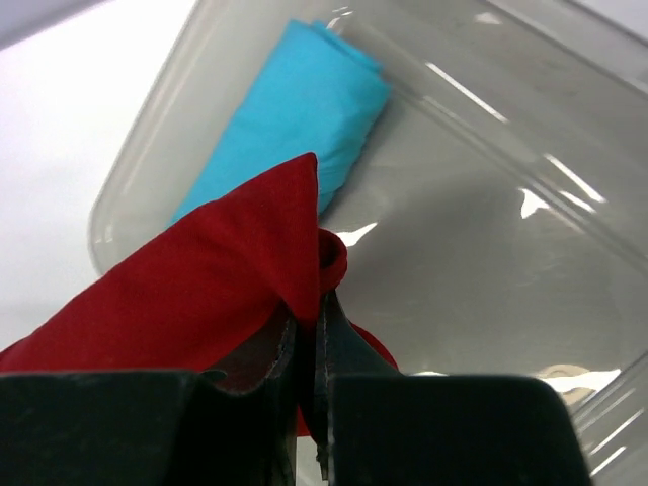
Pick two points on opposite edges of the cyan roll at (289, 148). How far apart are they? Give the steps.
True size ≈ 9.7 cm
Endpoints: (233, 114), (343, 181)
Size in pixels = √((343 − 233)² + (181 − 114)²) = 129 px
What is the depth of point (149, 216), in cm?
39.5
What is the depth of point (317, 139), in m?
0.276
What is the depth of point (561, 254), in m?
0.267
